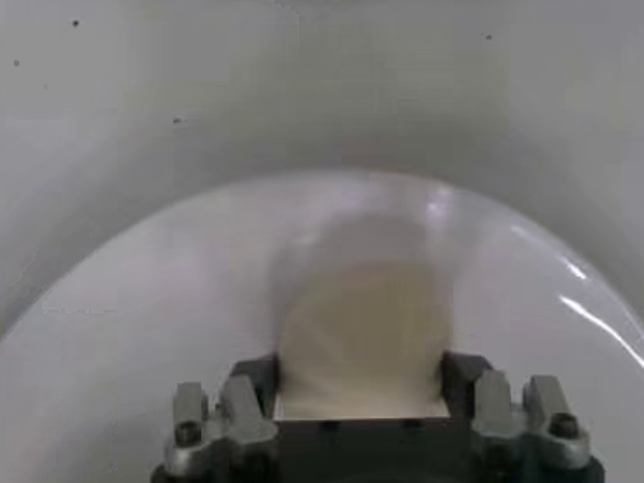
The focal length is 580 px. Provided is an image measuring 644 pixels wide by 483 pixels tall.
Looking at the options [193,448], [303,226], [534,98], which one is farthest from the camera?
[534,98]

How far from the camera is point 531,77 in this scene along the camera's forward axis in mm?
279

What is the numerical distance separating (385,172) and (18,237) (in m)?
0.159

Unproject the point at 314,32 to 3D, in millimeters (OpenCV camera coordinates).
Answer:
(-3, -97, 268)

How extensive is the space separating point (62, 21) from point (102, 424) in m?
0.172

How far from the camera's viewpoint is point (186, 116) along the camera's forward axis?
25.7 cm

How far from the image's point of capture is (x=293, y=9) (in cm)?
26.9

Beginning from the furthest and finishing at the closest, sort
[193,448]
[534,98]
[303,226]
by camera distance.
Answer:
[534,98], [303,226], [193,448]

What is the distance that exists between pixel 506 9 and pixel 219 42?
14.1 cm

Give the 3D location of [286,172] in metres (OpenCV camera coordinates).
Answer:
(-0.016, -0.031, 0.258)

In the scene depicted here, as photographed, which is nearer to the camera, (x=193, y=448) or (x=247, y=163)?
(x=193, y=448)

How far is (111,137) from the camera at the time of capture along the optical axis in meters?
0.252

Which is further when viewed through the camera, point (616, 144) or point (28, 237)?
point (616, 144)

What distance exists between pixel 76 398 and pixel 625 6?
317 mm

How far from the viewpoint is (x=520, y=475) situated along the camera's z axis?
0.149 meters

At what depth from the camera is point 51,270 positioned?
0.241 meters

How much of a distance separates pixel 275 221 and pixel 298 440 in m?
0.100

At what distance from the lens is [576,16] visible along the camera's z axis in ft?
0.939

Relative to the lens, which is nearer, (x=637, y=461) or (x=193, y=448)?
(x=193, y=448)

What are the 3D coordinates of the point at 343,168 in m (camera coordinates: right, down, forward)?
(0.010, -0.033, 0.262)

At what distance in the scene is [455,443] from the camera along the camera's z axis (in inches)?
6.22

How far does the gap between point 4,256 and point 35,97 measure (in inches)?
2.72

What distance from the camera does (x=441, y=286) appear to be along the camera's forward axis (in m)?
0.248
